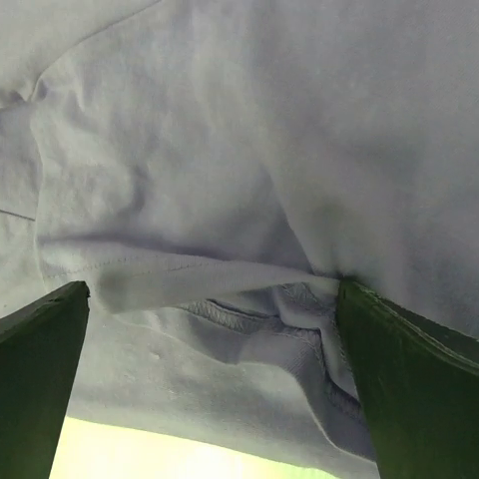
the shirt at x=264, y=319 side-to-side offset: 0.019 m right.
